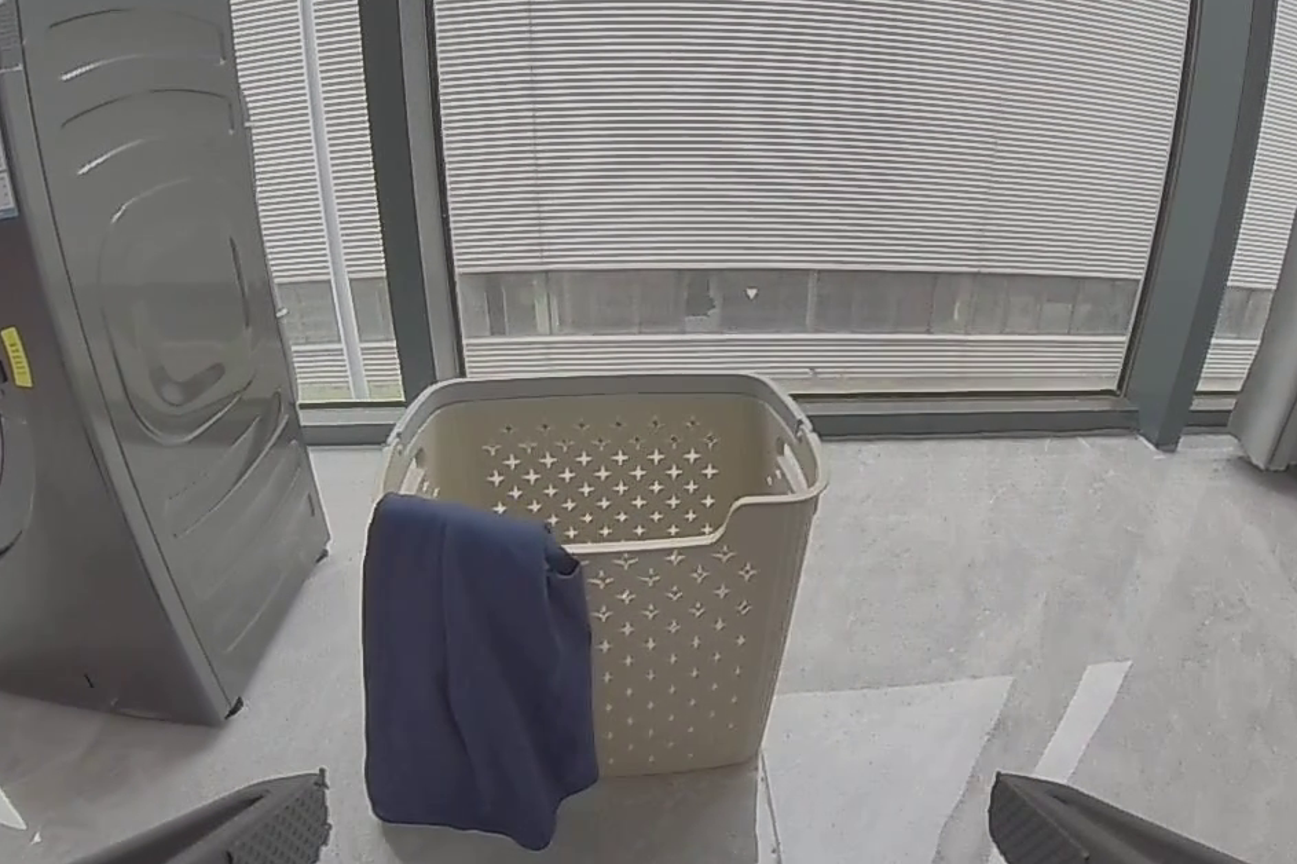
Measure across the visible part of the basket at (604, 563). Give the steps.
Actual size ≈ 41.8 cm
Edges: (599, 374), (611, 774)
Size in pixels = √((611 - 599)² + (774 - 374)²) = 400 px
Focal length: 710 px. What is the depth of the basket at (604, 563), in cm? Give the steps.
Distance from the camera = focal length × actual size / size in pixels = 710 × 41.8 / 400 = 74.2 cm
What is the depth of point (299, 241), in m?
1.240
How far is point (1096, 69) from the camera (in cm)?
113.1
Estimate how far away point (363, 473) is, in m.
1.268
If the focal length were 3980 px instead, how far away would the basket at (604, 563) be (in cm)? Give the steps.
Distance from the camera = focal length × actual size / size in pixels = 3980 × 41.8 / 400 = 415.9 cm
